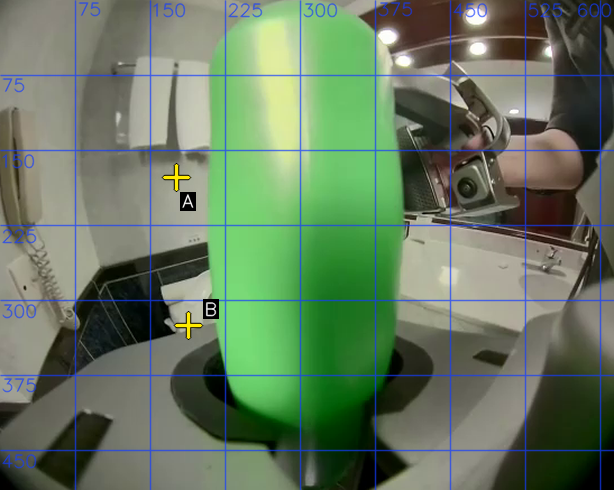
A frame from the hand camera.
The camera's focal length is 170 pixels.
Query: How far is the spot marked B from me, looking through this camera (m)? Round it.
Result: 0.47 m
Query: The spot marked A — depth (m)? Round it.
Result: 0.52 m
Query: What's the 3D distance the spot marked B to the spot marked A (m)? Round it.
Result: 0.54 m
